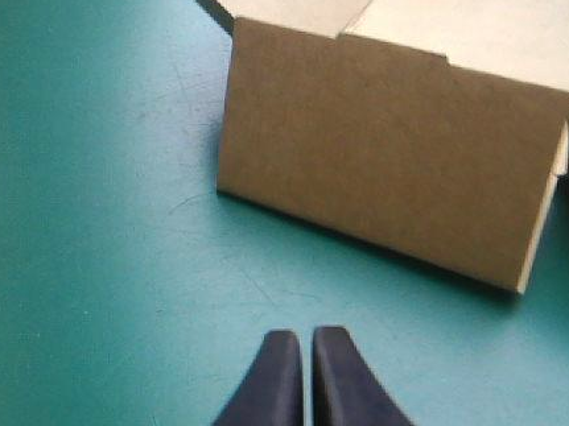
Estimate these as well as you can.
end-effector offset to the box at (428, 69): 2.5 inches to the right; 0.9 inches up; 8.5 inches forward
